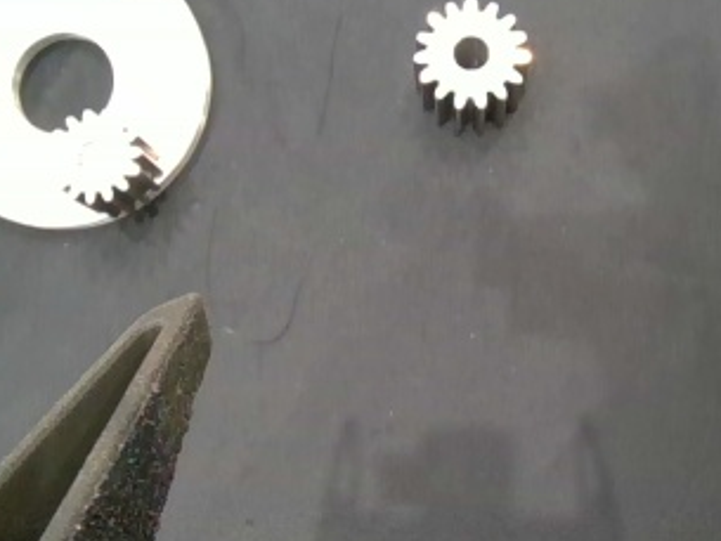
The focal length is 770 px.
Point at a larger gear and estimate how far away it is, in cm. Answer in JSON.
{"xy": [473, 57], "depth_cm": 34.3}
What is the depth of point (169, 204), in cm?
36.1
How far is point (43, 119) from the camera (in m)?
0.365
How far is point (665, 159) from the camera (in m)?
0.355
